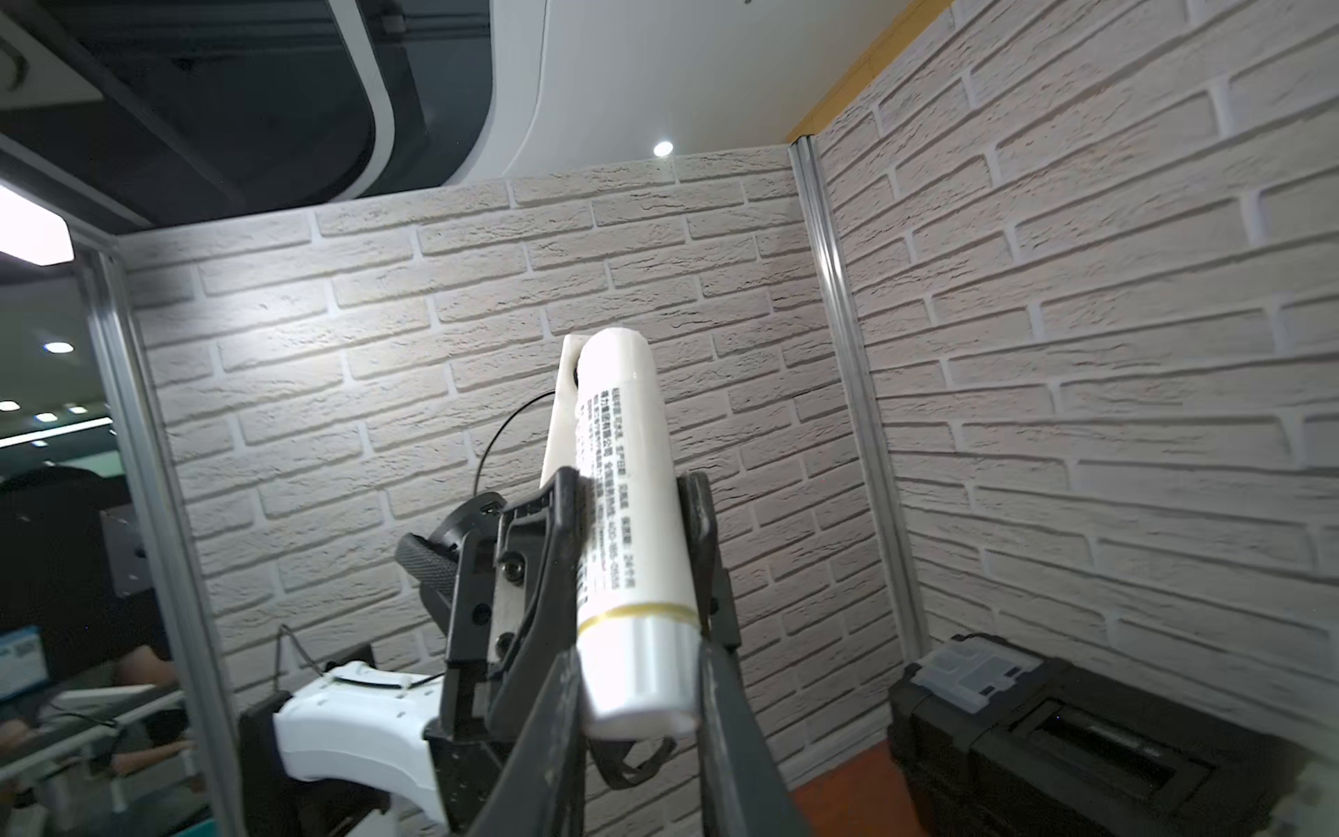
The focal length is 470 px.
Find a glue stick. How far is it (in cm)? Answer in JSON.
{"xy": [639, 629], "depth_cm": 8.3}
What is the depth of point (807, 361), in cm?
88.2
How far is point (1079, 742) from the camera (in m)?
0.473
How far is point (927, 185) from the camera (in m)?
0.680
